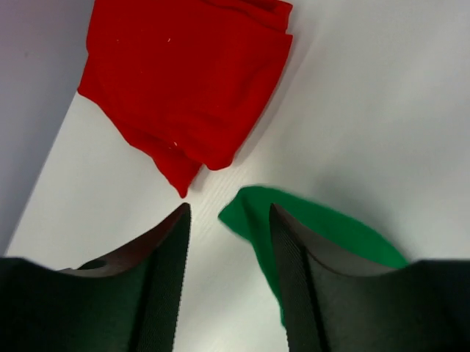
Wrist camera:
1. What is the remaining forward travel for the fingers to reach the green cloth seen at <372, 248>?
Approximately 2.6 cm.
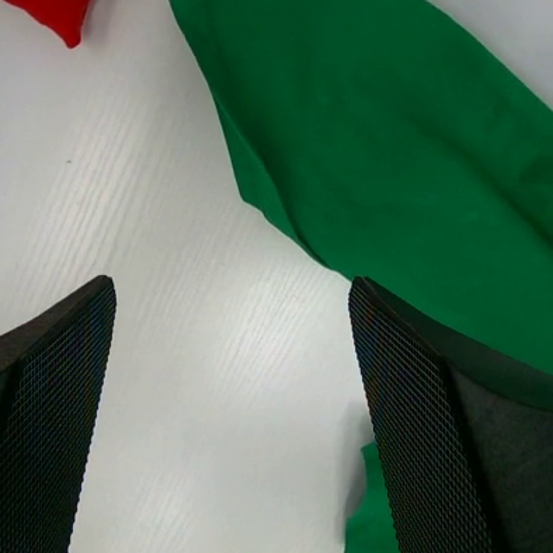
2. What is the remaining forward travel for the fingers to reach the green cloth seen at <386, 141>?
Approximately 14.7 cm.
